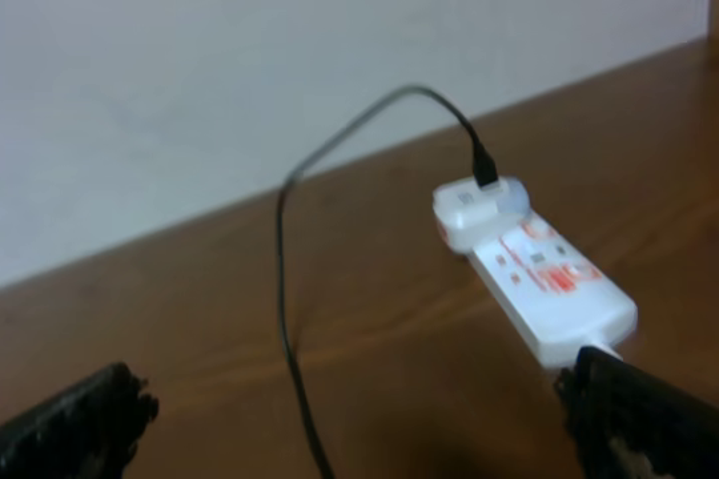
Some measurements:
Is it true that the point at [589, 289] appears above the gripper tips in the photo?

yes

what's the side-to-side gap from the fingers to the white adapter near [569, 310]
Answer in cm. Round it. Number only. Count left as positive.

-14

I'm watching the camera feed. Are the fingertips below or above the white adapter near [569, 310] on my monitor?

below

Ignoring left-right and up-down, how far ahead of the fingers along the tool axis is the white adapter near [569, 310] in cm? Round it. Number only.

15

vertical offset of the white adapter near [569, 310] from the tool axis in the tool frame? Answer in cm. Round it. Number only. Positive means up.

-8

